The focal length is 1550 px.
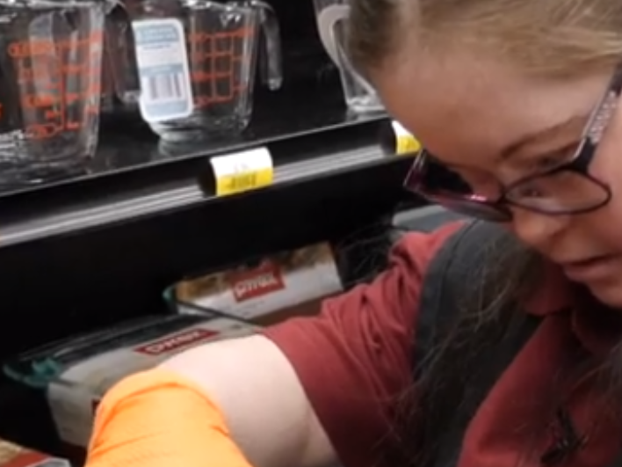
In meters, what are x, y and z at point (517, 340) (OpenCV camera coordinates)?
(0.16, 0.08, 1.18)

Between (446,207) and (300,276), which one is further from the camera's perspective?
(300,276)

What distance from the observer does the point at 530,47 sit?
844 mm

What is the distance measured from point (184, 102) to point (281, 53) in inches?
15.5

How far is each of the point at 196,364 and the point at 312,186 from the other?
0.80 meters

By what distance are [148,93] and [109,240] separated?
0.49 metres

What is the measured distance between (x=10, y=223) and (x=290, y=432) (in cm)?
28

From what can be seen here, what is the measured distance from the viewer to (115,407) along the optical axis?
1220 millimetres

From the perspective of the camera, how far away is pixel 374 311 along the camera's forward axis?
52.1 inches

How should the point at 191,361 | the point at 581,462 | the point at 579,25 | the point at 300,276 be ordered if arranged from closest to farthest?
the point at 579,25, the point at 581,462, the point at 191,361, the point at 300,276

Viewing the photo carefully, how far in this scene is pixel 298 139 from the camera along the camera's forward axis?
1435 mm

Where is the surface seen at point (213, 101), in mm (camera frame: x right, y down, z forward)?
(-91, -124, 1470)

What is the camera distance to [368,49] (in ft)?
2.98

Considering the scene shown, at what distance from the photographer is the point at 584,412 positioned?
107 centimetres

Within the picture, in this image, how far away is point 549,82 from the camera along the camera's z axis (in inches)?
33.7

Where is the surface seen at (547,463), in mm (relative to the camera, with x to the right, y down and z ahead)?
(165, 160, 1070)

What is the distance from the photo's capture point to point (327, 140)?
146 cm

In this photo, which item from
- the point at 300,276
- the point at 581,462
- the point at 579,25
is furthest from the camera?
the point at 300,276

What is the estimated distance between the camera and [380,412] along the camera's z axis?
1.31 metres

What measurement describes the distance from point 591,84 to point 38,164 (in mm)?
588

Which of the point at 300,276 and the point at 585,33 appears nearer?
the point at 585,33

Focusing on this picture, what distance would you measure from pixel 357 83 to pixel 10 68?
0.40 metres

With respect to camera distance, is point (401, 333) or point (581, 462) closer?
point (581, 462)
